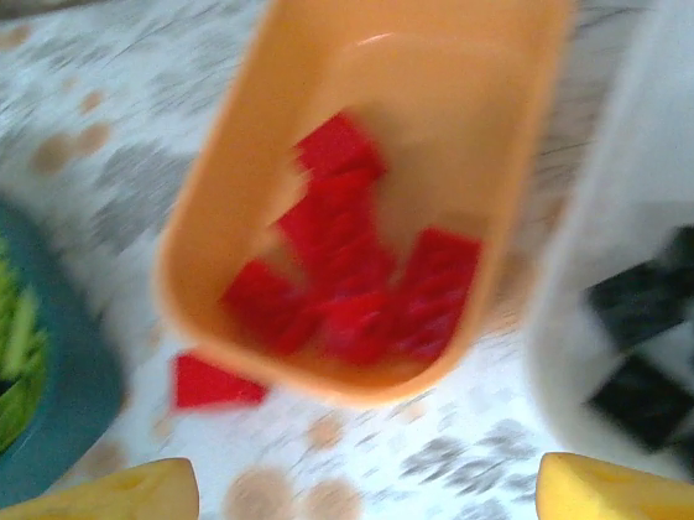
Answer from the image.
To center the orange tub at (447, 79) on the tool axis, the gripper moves 54 mm to the right and 67 mm up.
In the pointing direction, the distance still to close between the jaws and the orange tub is 256 mm.
